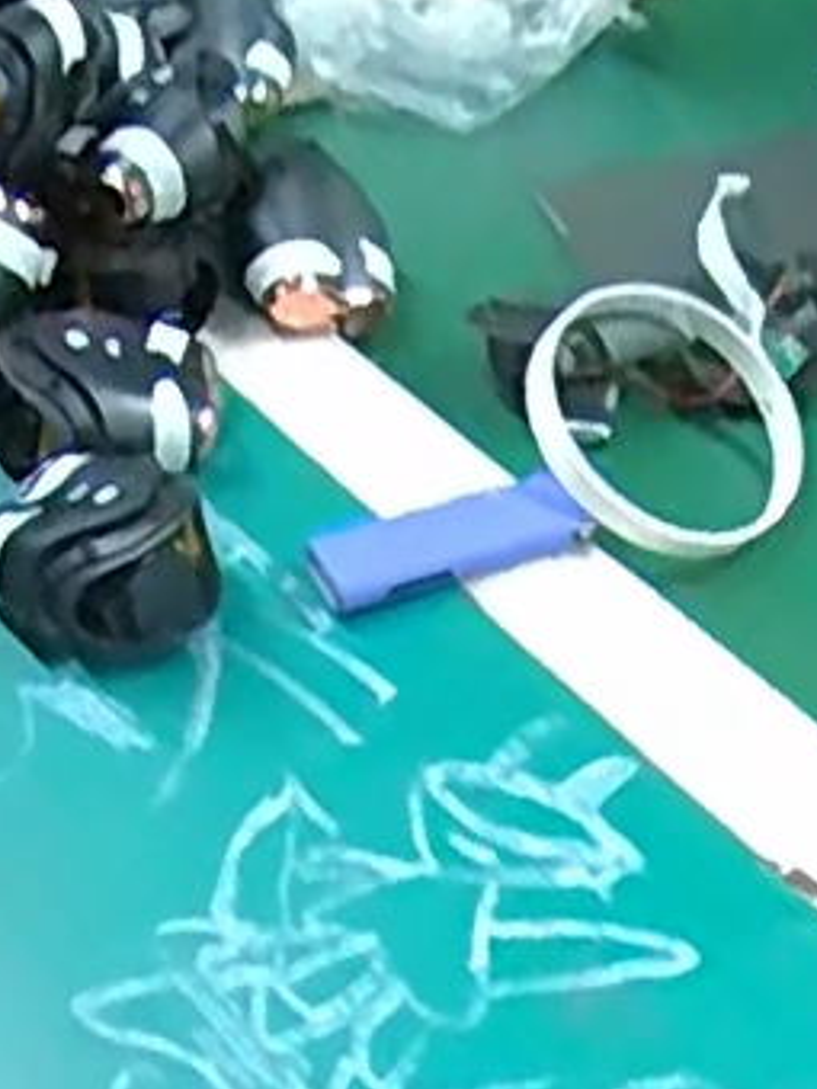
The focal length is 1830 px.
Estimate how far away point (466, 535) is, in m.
0.479
